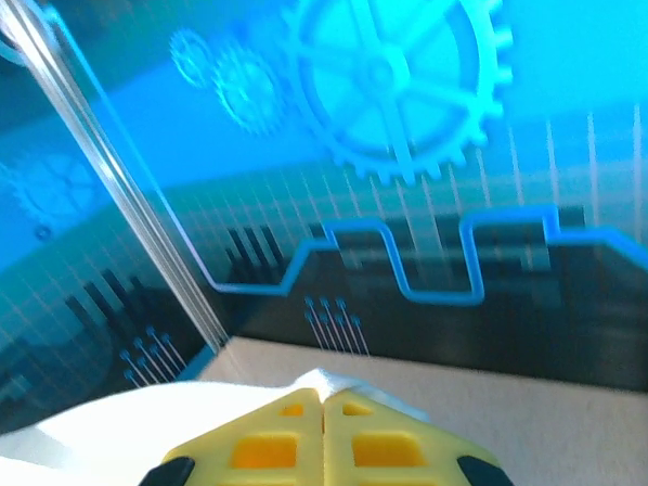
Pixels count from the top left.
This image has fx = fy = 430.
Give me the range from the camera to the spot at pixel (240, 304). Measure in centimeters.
Roughly 93.9 cm
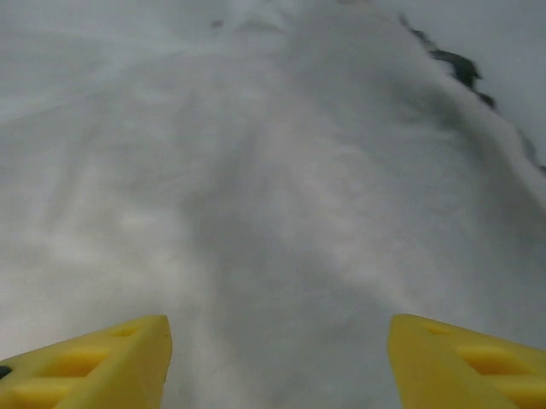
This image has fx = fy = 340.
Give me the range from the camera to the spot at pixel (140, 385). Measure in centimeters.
Roughly 7.6 cm
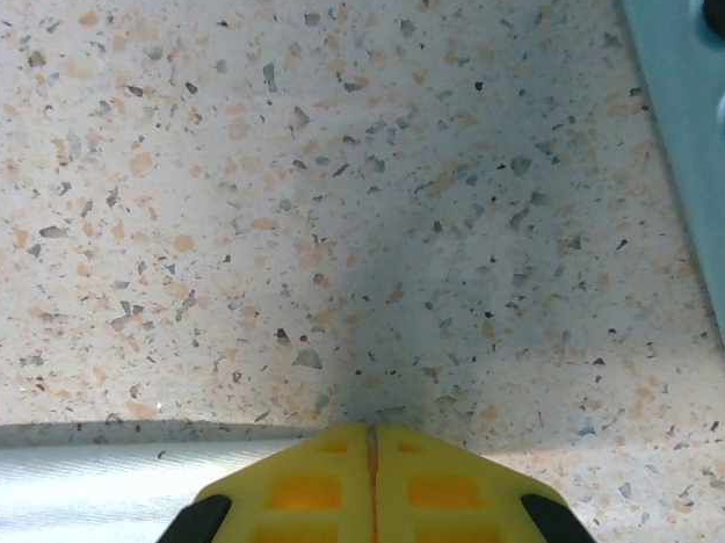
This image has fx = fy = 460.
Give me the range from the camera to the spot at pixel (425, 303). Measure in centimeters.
Roughly 8.8 cm
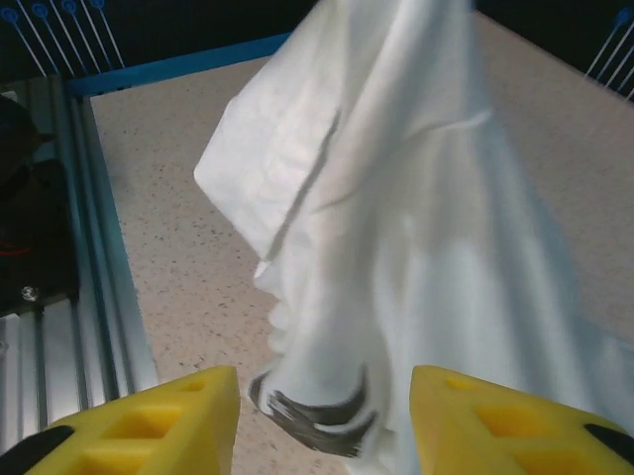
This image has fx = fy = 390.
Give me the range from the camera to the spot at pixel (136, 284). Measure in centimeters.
Roughly 36.1 cm
